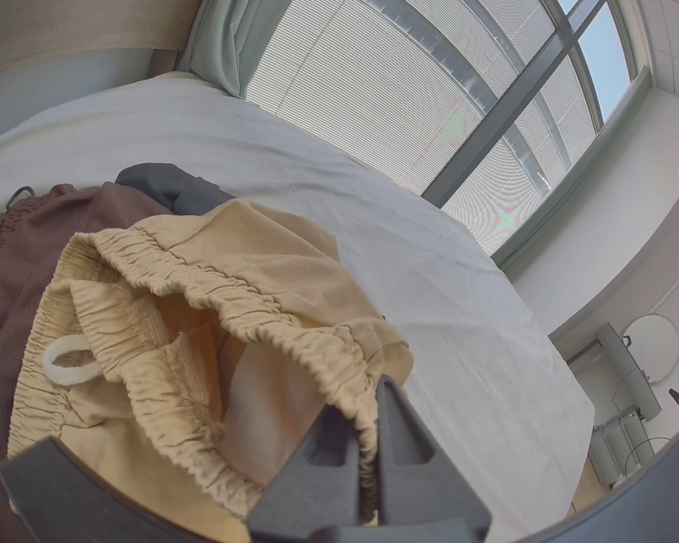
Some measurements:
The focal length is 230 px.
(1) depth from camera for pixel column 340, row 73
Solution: 84.9 cm
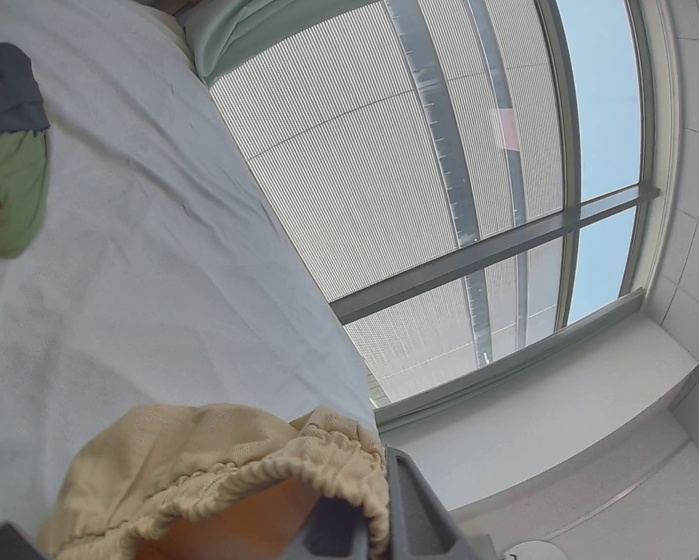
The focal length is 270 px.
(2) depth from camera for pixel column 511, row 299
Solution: 162.0 cm
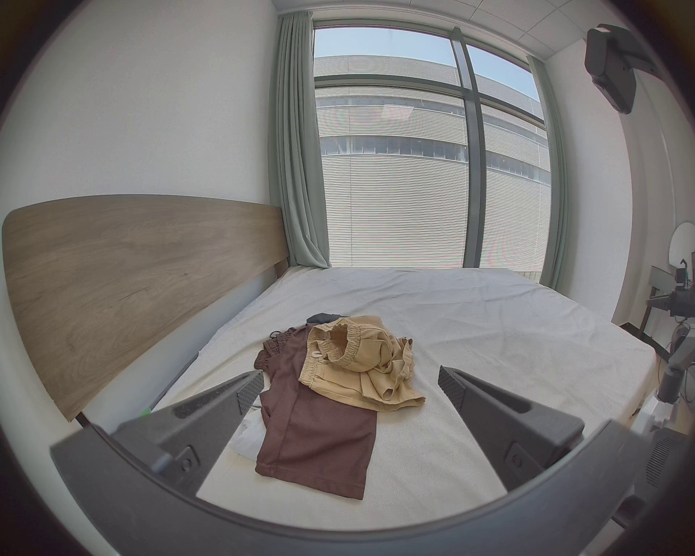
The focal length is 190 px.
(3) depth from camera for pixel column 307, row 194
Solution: 127.0 cm
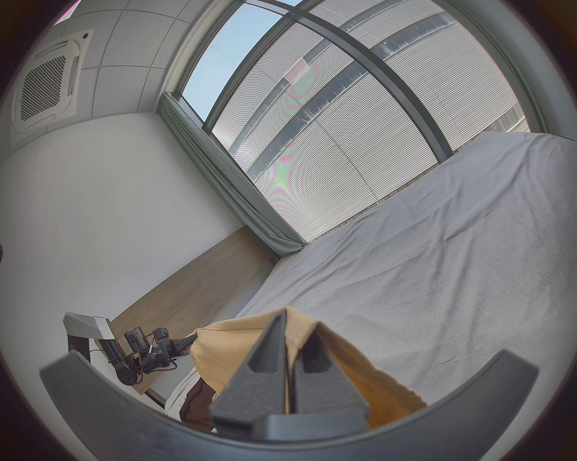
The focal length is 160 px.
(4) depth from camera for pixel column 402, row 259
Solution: 40.7 cm
